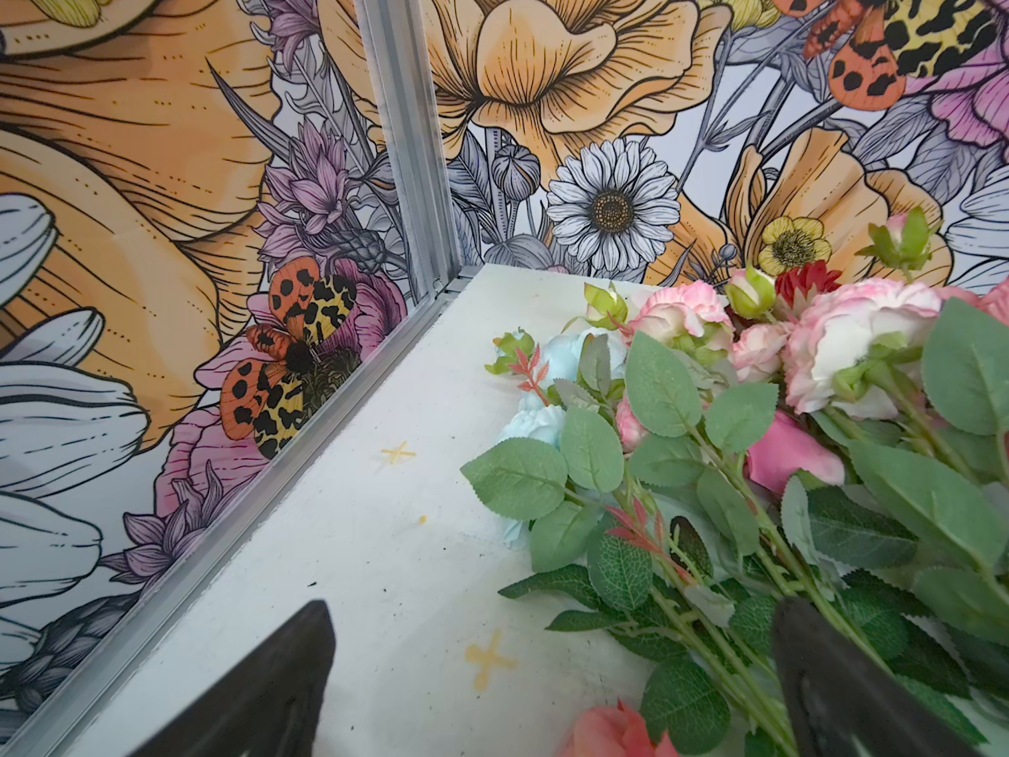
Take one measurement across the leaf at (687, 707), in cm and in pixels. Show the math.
Physical span ~ 3.2 cm
Edge pixels: (645, 691), (728, 724)
Span in the image = sqrt((728 - 645)**2 + (724 - 691)**2) = 89 px
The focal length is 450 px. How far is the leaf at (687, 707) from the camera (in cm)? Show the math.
Distance from the camera = focal length * physical span / span in the image = 450 * 3.2 / 89 = 16.2 cm
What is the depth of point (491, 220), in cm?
46.5
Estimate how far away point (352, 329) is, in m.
0.399
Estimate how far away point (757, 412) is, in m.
0.216
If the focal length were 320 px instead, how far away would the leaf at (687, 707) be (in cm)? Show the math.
Distance from the camera = focal length * physical span / span in the image = 320 * 3.2 / 89 = 11.5 cm
